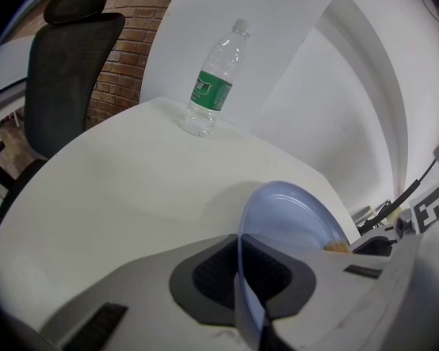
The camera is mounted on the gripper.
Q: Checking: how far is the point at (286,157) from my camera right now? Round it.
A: From the viewpoint of this photo, the point at (286,157) is 40 cm away.
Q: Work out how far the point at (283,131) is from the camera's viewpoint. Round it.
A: The point at (283,131) appears at a camera distance of 39 cm.
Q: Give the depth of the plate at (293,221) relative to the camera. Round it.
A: The distance from the camera to the plate at (293,221) is 16 cm.
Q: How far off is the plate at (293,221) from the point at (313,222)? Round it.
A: Taking depth into account, the point at (313,222) and the plate at (293,221) are 6 cm apart.
